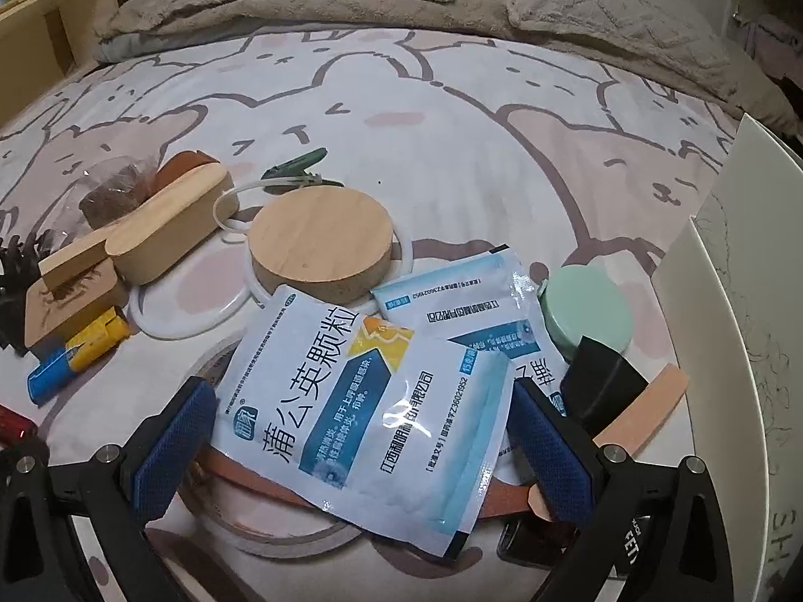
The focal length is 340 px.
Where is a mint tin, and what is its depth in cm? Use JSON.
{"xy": [589, 322], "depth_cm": 12.1}
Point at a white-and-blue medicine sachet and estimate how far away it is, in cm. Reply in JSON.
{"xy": [358, 400], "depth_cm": 9.8}
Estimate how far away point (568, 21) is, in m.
0.410
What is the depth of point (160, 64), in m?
0.444
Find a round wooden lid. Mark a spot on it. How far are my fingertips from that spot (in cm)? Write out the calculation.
Where the fingertips would meet: at (364, 377), depth ≈ 12.9 cm
Round wooden lid: at (322, 239), depth ≈ 14.8 cm
Ahead = object depth - fingertip depth = 14.8 - 12.9 = 1.9 cm
Right of the fingertips ≈ -1.8 cm
Down from the fingertips ≈ -5.5 cm
Total distance = √(ahead² + right² + down²) = √(1.9² + (-1.8)² + (-5.5)²) = 6.1 cm
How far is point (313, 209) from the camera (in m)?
0.160
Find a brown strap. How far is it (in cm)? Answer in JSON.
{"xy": [269, 483], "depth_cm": 8.9}
